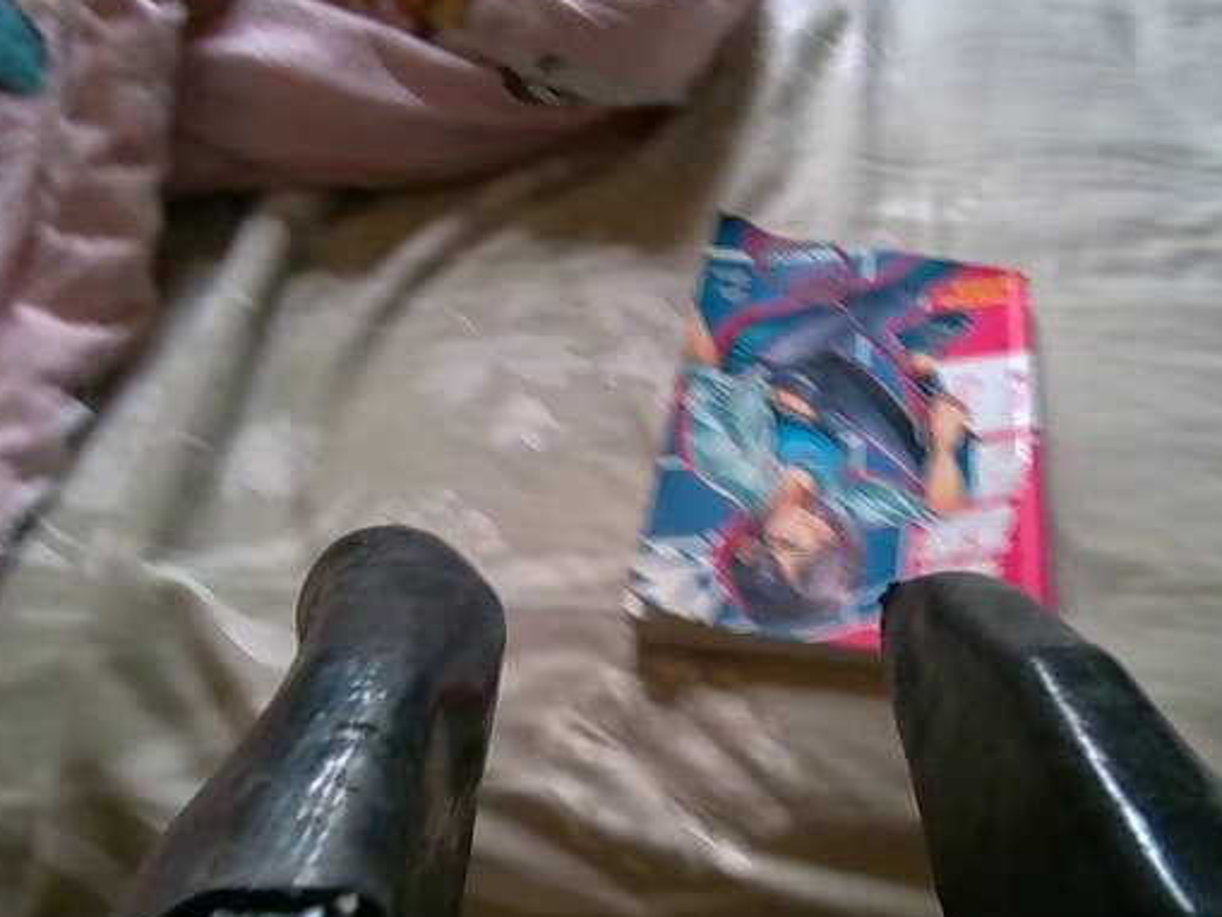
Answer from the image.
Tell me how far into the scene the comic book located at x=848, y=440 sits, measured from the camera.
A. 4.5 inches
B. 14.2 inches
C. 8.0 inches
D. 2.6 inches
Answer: B
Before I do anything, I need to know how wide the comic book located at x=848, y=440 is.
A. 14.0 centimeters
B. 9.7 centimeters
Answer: A
